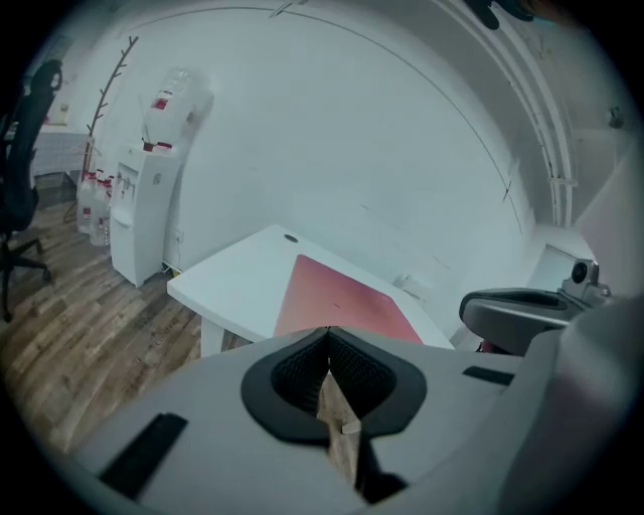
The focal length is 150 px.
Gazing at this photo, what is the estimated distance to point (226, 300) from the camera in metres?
0.208

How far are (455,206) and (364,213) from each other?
30.06 inches

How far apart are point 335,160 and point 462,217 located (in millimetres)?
1086

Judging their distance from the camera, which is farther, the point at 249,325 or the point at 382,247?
the point at 382,247

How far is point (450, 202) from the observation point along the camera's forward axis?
2.959 feet

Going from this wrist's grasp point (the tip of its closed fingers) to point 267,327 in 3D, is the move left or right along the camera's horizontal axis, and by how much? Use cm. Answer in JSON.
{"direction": "left", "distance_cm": 9.3}

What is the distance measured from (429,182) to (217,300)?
47.58 inches

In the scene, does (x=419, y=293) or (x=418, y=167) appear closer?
(x=418, y=167)

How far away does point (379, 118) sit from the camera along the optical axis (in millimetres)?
680

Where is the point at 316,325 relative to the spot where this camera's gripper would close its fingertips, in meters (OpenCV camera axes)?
(-0.022, 0.077, 0.154)

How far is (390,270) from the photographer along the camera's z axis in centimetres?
103.3

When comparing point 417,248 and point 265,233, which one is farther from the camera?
point 417,248

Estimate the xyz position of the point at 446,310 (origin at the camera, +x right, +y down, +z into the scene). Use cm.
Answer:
(129.0, 58.8, 130.0)

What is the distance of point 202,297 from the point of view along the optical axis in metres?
0.185

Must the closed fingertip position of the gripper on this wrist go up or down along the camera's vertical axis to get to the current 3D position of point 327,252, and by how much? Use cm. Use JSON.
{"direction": "up", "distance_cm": 6.2}

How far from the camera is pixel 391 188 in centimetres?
83.9

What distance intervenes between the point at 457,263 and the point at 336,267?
1226 millimetres

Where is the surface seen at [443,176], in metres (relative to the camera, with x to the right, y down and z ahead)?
(0.832, -0.547, 0.831)

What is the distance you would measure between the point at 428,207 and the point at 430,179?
192mm

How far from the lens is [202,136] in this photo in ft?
2.002

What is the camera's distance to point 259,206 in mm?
805

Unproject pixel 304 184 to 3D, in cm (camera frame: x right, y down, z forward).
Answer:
(-10.7, -38.7, 78.9)

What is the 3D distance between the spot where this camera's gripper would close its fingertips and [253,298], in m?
0.190

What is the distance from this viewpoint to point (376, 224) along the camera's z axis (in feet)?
2.983

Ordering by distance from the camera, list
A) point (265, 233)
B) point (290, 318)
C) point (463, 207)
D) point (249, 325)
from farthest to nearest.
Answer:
1. point (463, 207)
2. point (265, 233)
3. point (290, 318)
4. point (249, 325)

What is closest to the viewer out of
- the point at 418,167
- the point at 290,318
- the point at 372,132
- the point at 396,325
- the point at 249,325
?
the point at 249,325

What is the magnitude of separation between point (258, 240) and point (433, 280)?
134.1 centimetres
